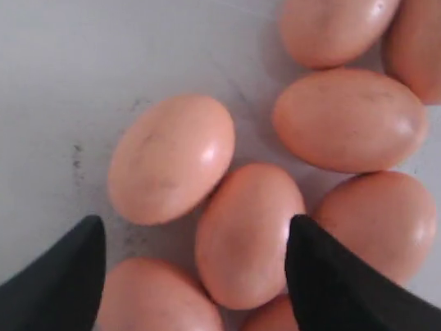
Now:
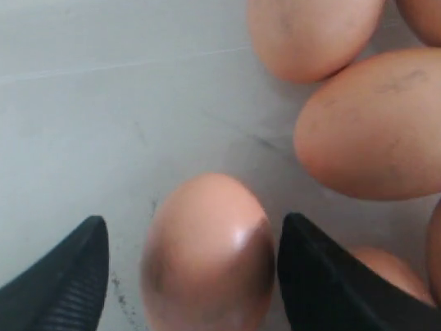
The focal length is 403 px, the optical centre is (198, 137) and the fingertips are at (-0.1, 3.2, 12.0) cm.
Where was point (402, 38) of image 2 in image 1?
[371, 63]
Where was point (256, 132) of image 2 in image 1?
[238, 84]
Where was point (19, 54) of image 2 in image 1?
out of view
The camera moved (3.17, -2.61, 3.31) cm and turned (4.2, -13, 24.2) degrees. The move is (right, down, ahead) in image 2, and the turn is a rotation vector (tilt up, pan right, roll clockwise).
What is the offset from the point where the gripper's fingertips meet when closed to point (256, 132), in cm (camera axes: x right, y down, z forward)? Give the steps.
In image 1: (238, 84)
Lens distortion: small
Without the rotation = (238, 84) rotated by (-4.2, 13, -24.2) degrees = (310, 80)
Parallax in x = 310 − 256 = 54 px
Pixels from centre = 310 − 198 = 112 px
Depth = (focal length × move right − pixels from centre × move ahead) / parallax = (403 × 3.17 − 112 × 3.31) / 54 = (1277.51 − 370.72) / 54 = 906.79 / 54 = 16.8 cm
Right of the camera = (x − centre x) × depth / focal length = (256 − 198) × 16.8 / 403 = 2.4 cm
Down from the camera = (y − centre y) × depth / focal length = (132 − 137) × 16.8 / 403 = -0.2 cm
Offset = (right, down, depth) − fingertips = (2.4, -0.2, 16.8) − (-0.1, 3.2, 12.0) = (2.5, -3.4, 4.8) cm
Between the fingers? no
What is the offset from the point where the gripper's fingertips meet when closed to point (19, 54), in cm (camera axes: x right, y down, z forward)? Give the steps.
In image 1: out of view, so can't triangulate
Depth ≈ 20.1 cm
Right of the camera = (x − centre x) × depth / focal length = (19 − 198) × 20.1 / 403 = -8.9 cm
Down from the camera = (y − centre y) × depth / focal length = (54 − 137) × 20.1 / 403 = -4.1 cm
Offset = (right, down, depth) − fingertips = (-8.9, -4.1, 20.1) − (-0.1, 3.2, 12.0) = (-8.8, -7.3, 8.1) cm
Between the fingers? no
